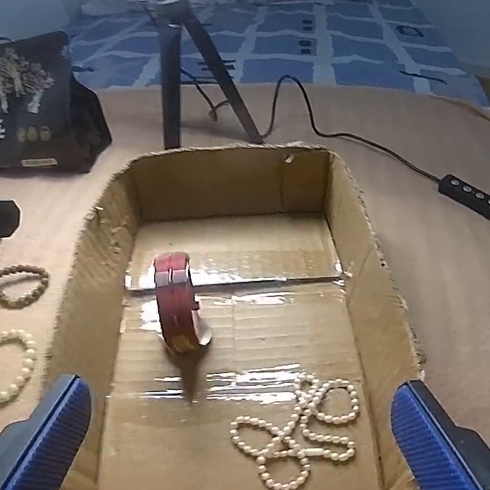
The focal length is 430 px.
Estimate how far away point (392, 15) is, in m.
0.931
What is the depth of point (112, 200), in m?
0.308
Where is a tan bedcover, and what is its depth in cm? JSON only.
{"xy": [480, 278], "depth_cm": 30.0}
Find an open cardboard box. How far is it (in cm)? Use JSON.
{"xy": [374, 257], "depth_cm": 24.6}
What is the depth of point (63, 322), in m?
0.222
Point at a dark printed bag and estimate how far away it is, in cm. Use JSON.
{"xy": [15, 109], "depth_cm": 41.2}
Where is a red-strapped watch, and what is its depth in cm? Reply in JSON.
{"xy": [179, 310], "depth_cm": 23.0}
